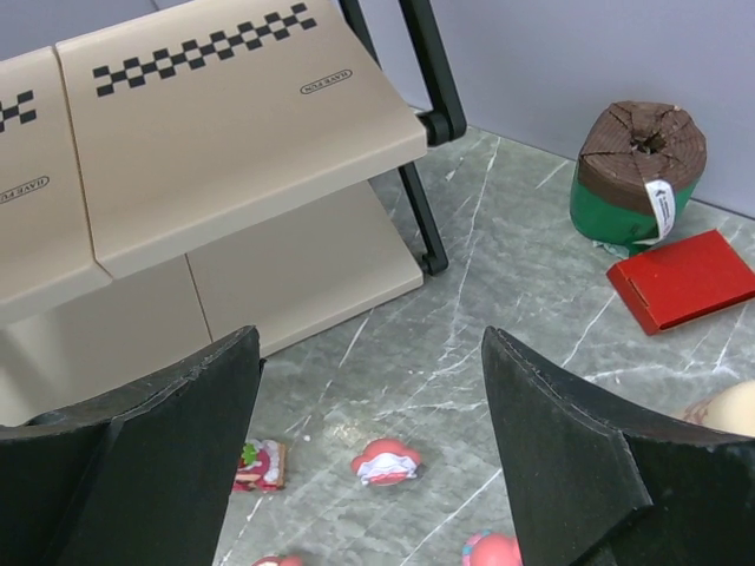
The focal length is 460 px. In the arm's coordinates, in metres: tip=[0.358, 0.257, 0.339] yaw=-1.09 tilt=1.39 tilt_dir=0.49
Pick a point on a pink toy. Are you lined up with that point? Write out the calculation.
Pink toy: pixel (386, 462)
Spot straight below the gripper: (403, 462)
Error right in the picture ≈ -0.014 m
Error up in the picture ≈ -0.001 m
Picture right, in the arm's axes = (cos(yaw), sin(yaw)) = (cos(-1.09), sin(-1.09)) = (0.462, -0.887)
Picture up, in the arm's axes = (-sin(yaw), cos(yaw)) = (0.887, 0.462)
Move = error right * picture right + error up * picture up = -0.014 * (0.462, -0.887) + (-0.001) * (0.887, 0.462) = (-0.007, 0.012) m
New position = tip + move = (0.358, 0.257) + (-0.007, 0.012) = (0.351, 0.269) m
Length of the move = sqrt((-0.007)^2 + 0.012^2) = 0.014 m
Lined up (within 0.02 m)? 0.014 < 0.02, so yes
